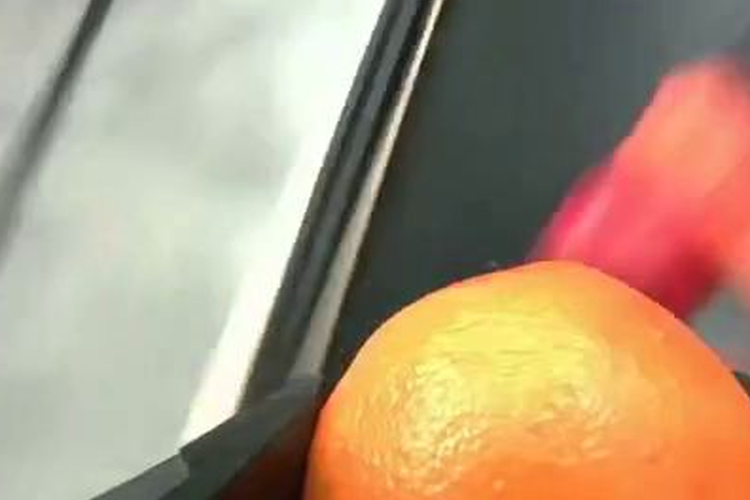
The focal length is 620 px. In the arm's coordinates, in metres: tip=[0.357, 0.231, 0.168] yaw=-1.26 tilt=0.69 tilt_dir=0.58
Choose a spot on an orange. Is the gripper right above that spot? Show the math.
Orange: at (542, 451)
Spot straight below the gripper: (523, 407)
Gap right in the image ≈ 0.007 m
Gap up in the image ≈ -0.011 m
Image right, in the arm's axes = (cos(yaw), sin(yaw)) = (cos(-1.26), sin(-1.26)) = (0.306, -0.952)
Image up, in the arm's axes = (-sin(yaw), cos(yaw)) = (0.952, 0.306)
Move = gap right × image right + gap up × image up = 0.007 × (0.306, -0.952) + (-0.011) × (0.952, 0.306) = (-0.008, -0.010) m
Goal = tip + move = (0.357, 0.231) + (-0.008, -0.010) = (0.349, 0.221) m
Length of the move = √((-0.008)² + (-0.010)²) = 0.013 m
Lined up (within 0.02 m)? 0.013 < 0.02, so yes
